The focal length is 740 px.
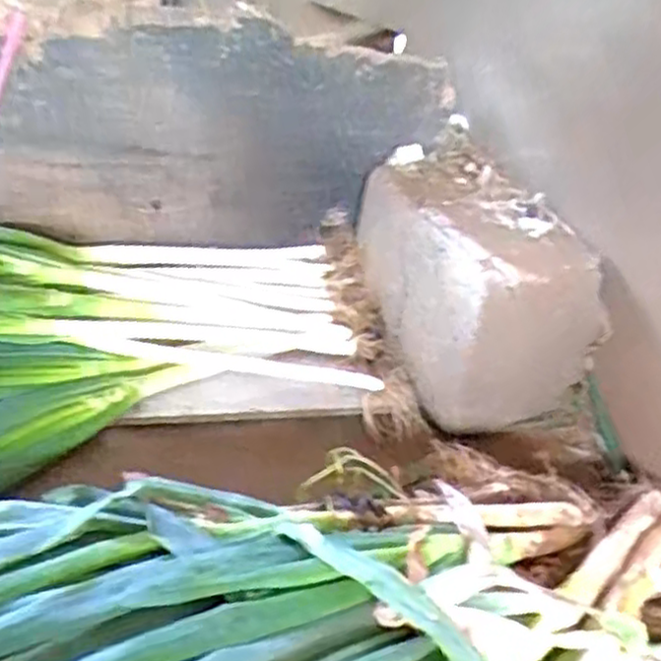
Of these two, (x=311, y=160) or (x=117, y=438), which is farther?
(x=311, y=160)

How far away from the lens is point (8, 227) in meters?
0.952

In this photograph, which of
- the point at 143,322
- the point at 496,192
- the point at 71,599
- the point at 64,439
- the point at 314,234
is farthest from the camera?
the point at 314,234

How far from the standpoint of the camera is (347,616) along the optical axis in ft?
1.892

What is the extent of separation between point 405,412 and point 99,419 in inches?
14.43

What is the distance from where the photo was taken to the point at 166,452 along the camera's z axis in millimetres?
835

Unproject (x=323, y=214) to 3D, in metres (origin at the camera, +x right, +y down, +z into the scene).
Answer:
(-0.011, -0.179, 1.136)

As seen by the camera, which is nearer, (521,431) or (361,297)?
(521,431)

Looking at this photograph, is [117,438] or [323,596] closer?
[323,596]

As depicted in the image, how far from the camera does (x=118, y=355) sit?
2.915 feet

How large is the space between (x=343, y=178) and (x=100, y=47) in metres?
0.387

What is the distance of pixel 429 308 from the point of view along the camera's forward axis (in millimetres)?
959

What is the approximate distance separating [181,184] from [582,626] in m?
0.769

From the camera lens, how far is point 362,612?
0.583 metres

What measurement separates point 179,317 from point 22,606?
46.8 centimetres

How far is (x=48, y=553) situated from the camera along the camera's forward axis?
56.9 cm

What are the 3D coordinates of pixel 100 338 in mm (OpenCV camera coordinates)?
(-274, 9, 880)

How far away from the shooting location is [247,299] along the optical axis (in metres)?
1.022

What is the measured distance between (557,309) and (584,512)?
0.230 metres

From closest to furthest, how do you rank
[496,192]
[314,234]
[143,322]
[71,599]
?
[71,599]
[143,322]
[496,192]
[314,234]

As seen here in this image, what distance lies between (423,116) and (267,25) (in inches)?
10.17

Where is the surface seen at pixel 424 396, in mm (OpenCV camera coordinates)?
(122, 86, 971)

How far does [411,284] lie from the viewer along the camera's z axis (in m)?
1.010
